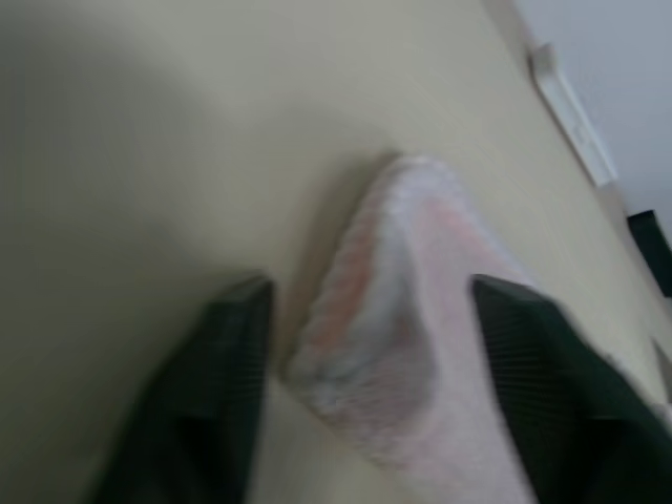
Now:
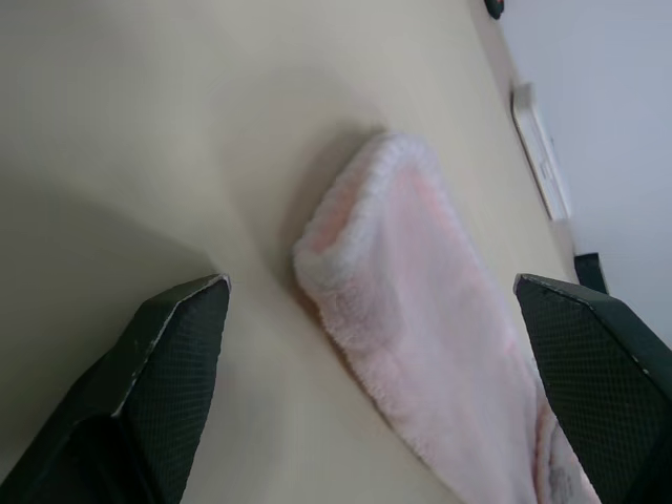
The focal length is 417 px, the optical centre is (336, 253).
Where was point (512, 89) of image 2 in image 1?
[530, 54]
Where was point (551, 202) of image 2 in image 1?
[592, 167]
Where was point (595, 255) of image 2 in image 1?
[650, 213]
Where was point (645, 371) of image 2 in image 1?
on the gripper
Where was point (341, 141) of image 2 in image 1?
[348, 181]
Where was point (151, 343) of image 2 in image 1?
on the gripper
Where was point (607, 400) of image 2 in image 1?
on the gripper
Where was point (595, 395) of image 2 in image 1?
on the gripper
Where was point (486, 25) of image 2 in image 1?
out of view
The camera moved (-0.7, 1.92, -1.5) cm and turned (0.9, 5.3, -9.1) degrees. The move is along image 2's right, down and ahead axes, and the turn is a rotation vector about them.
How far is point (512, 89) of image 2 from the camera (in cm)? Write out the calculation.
Same point in image 1: (530, 54)
Lens distortion: small
With the camera's turn undone = (530, 54) rotated by (-0.9, -5.3, 9.1) degrees = (511, 98)
Shift in y = 98 - 89 = 9 px, too small to triangulate
Depth by eye ≈ 57.6 cm
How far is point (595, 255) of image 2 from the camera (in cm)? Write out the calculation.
Same point in image 1: (650, 213)
Lens distortion: small
With the camera's turn undone = (650, 213) rotated by (-0.9, -5.3, 9.1) degrees = (595, 266)
Shift in y = 266 - 255 = 11 px
Pixels from centre = 266 - 253 = 13 px
Depth = (focal length × move down - pixels from centre × move ahead) / shift = (417 × 1.92 - 13 × (-1.5)) / 11 = (800.64 - (-19.5)) / 11 = 820.14 / 11 = 74.6 cm
